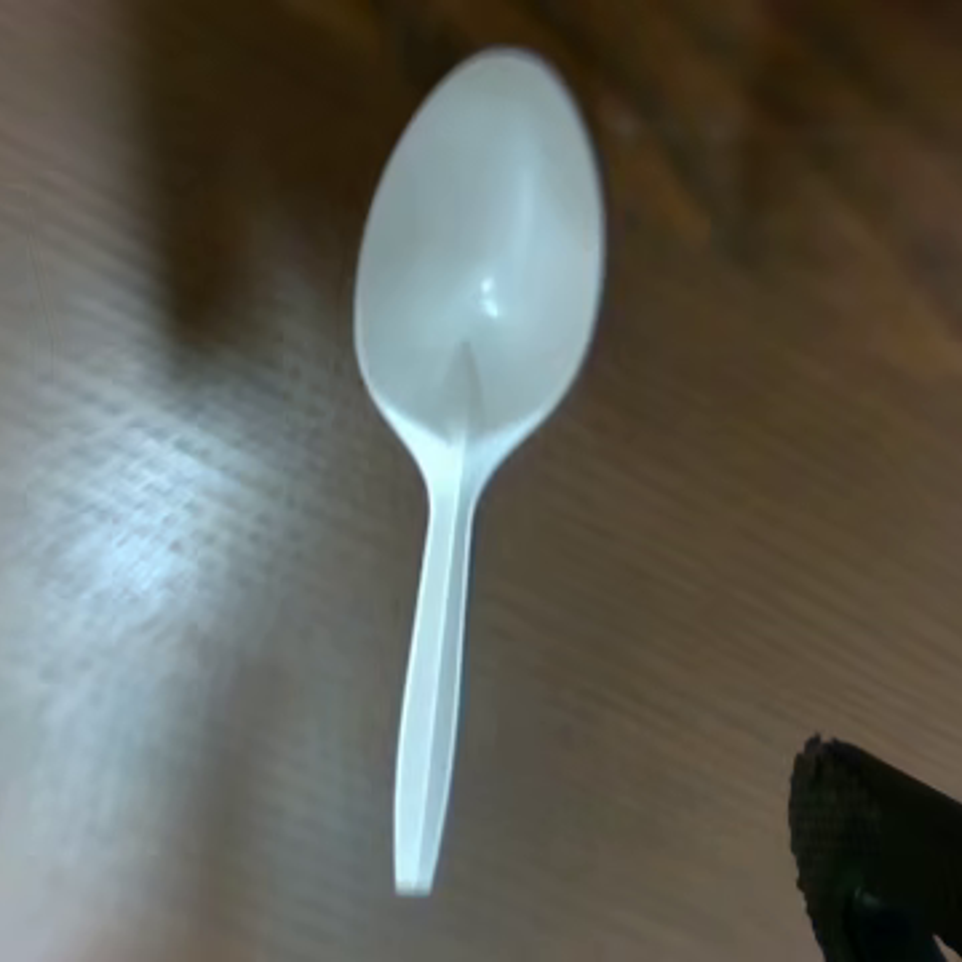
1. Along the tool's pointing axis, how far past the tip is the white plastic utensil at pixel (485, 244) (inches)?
2.5
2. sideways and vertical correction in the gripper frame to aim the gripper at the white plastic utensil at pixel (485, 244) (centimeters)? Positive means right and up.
(1.8, 4.6)
